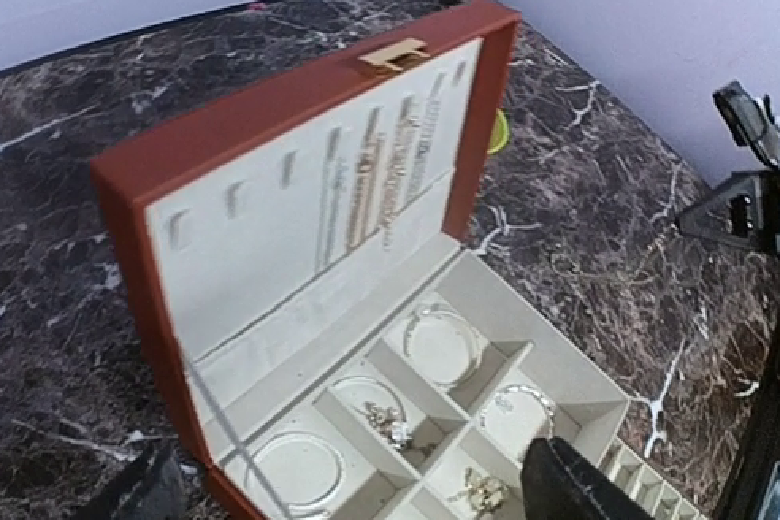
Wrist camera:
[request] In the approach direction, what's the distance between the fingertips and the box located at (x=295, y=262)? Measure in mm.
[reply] roughly 151 mm
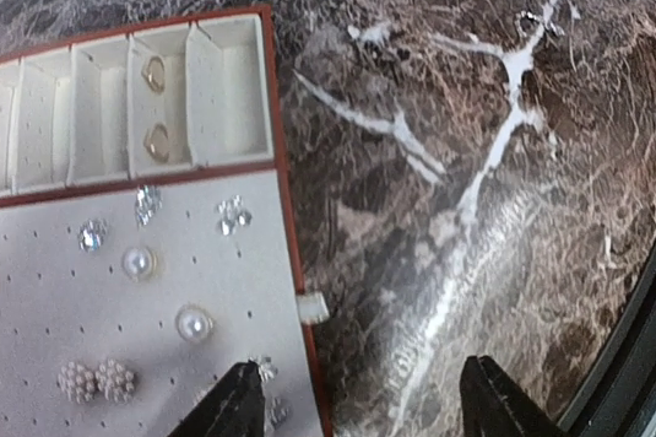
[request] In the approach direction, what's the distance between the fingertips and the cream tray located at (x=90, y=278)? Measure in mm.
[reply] roughly 24 mm
